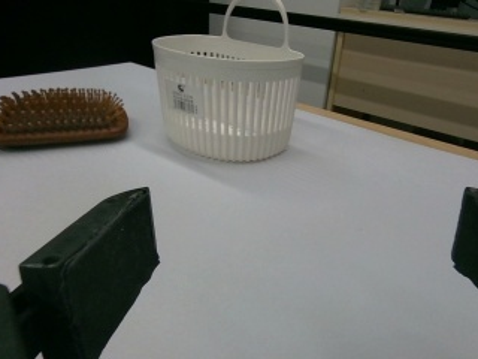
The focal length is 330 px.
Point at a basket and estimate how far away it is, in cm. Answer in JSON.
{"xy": [227, 105], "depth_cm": 29.8}
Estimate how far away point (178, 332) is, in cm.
16.5
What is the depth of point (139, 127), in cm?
39.0
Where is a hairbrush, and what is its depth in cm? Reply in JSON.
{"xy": [51, 115], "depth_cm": 33.5}
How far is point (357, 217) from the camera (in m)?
0.267
